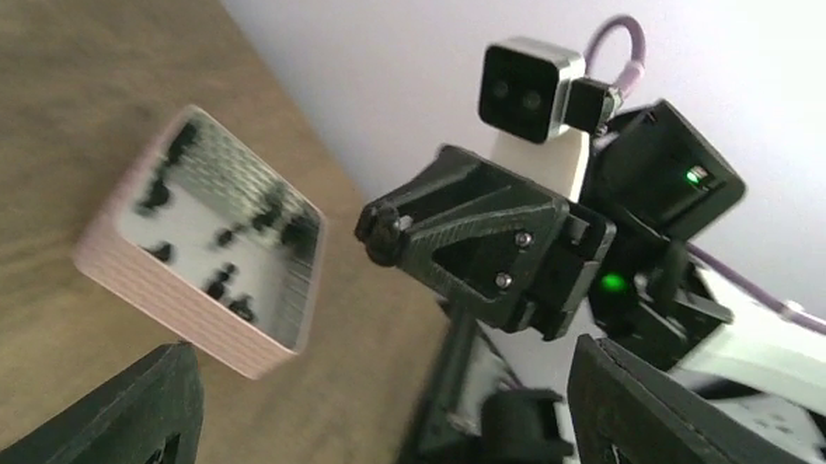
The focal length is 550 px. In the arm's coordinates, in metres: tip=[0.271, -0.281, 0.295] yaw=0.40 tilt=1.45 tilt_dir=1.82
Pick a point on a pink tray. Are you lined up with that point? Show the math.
Pink tray: pixel (166, 302)
Going straight down, the gripper lands: below the image
Offset right in the image ≈ 0.063 m
Offset up in the image ≈ 0.201 m
Image right, in the arm's axes = (cos(yaw), sin(yaw)) = (cos(0.40), sin(0.40)) = (0.921, 0.389)
Image up, in the arm's axes = (-sin(yaw), cos(yaw)) = (-0.389, 0.921)
Move = offset right * image right + offset up * image up = 0.063 * (0.921, 0.389) + 0.201 * (-0.389, 0.921) = (-0.020, 0.210) m
New position = tip + move = (0.271, -0.281) + (-0.020, 0.210) = (0.251, -0.071) m
Length of the move = sqrt((-0.020)^2 + 0.210^2) = 0.211 m
Lined up (within 0.02 m)? 0.211 >= 0.02, so no
